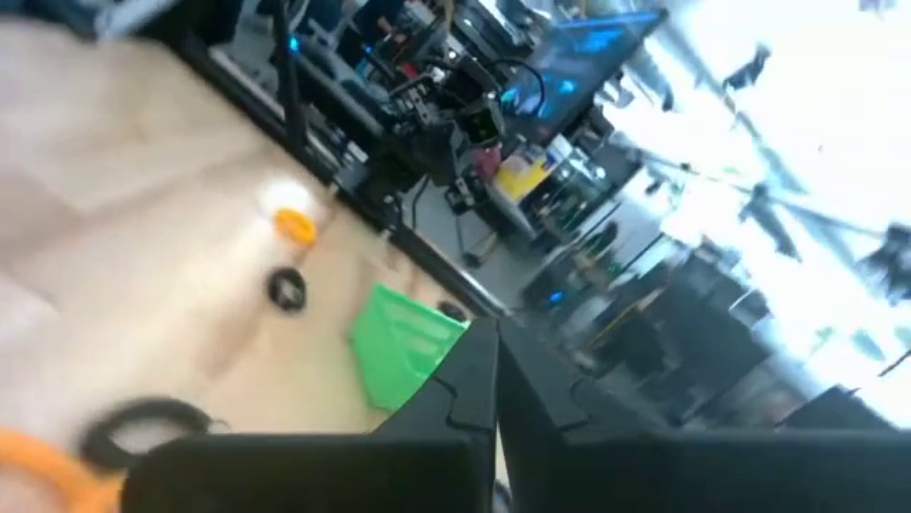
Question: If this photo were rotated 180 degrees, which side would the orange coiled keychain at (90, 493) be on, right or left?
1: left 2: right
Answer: 2: right

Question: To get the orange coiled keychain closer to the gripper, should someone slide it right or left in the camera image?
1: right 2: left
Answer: 1: right

